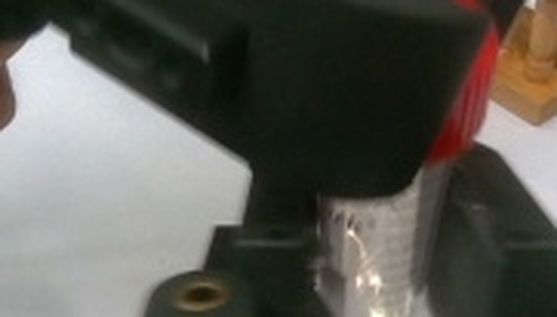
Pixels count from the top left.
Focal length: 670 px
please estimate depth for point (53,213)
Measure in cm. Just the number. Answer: 32.9
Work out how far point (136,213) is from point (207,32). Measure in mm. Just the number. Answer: 274
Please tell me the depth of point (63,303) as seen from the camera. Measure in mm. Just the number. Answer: 290
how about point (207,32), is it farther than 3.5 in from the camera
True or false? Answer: False.
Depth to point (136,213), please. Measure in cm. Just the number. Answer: 32.3
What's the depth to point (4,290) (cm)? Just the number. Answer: 29.8
